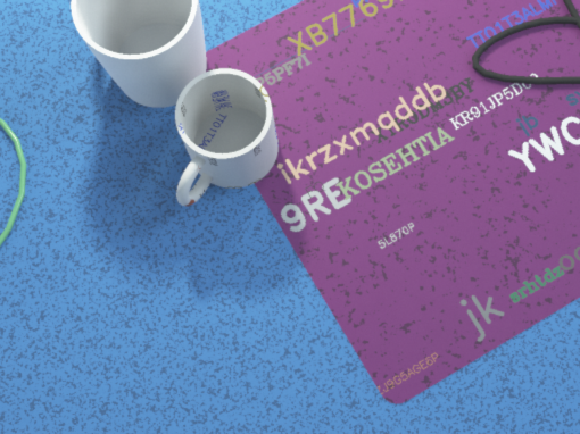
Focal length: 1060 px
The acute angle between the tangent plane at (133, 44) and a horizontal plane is 0°.
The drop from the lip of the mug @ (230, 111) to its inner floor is 68 mm.
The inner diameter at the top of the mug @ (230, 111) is 69 mm.
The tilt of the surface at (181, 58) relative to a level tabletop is 86°.
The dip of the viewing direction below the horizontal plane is 72°.
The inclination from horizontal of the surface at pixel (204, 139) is 0°.
